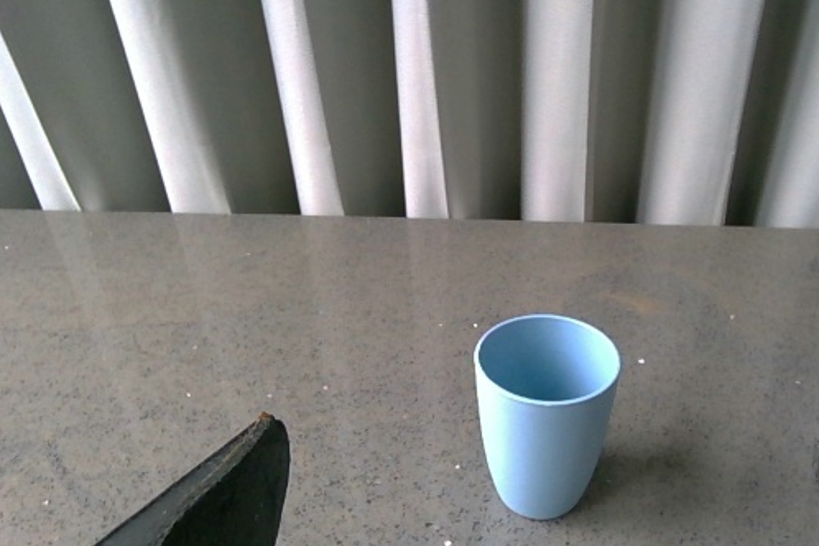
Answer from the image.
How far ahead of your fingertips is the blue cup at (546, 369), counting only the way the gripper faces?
Along where the gripper points, the separation between its tips and the blue cup at (546, 369) is 24.3 cm.
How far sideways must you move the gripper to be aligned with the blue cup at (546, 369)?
For the fingers to line up with the blue cup at (546, 369), the hand should shift 2.8 cm to the right.
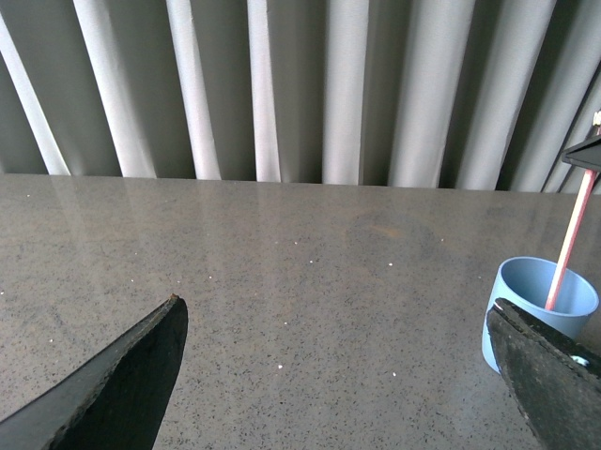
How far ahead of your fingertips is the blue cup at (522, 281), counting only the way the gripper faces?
Along where the gripper points, the separation between its tips and the blue cup at (522, 281) is 21.3 cm.
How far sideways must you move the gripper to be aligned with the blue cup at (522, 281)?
For the fingers to line up with the blue cup at (522, 281), the hand should shift 21.0 cm to the right.
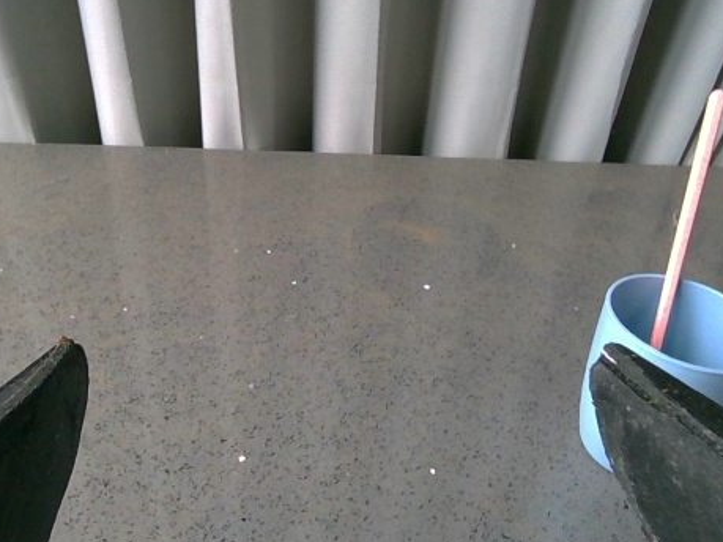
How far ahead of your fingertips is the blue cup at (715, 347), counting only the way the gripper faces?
Along where the gripper points, the separation between its tips and the blue cup at (715, 347) is 19.1 cm.
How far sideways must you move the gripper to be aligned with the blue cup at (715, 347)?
For the fingers to line up with the blue cup at (715, 347), the hand should shift 23.7 cm to the right.
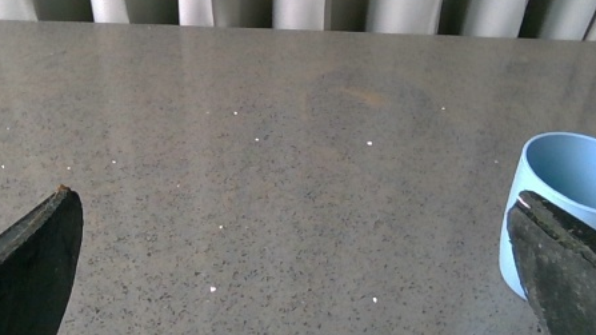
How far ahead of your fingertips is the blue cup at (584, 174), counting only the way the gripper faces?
Along where the gripper points, the separation between its tips and the blue cup at (584, 174) is 20.9 cm.
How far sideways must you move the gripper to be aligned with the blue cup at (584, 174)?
For the fingers to line up with the blue cup at (584, 174), the hand should shift 22.7 cm to the right.
